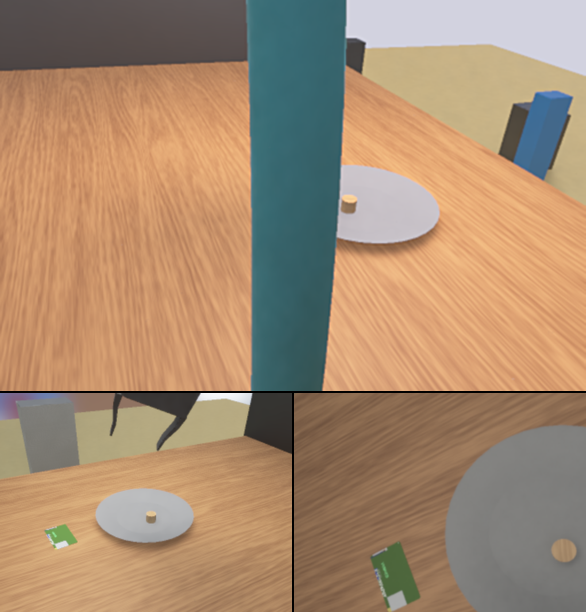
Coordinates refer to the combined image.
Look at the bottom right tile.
**Find the real distance, not the image one, between the plate located at (x=541, y=510) and the card located at (x=395, y=577). (Unit: m) Answer in a sentence.**
The actual distance between the plate located at (x=541, y=510) and the card located at (x=395, y=577) is close to 0.219 m.

**Determine the distance from point (x=358, y=520) to the cylinder located at (x=564, y=550). (Unit: m) Answer in a sentence.**
The straight-line distance between point (x=358, y=520) and the cylinder located at (x=564, y=550) is 0.297 m.

**Give the range difference of point (x=300, y=422) relative to the plate located at (x=541, y=510). (Unit: m) Answer in a sentence.**
Measured from the camera, point (x=300, y=422) sits behind the plate located at (x=541, y=510) by 0.188 m.

**At what distance from the camera does point (x=310, y=573) appear (m)? Tell me briefly.**
Point (x=310, y=573) sits 0.466 m from the camera.

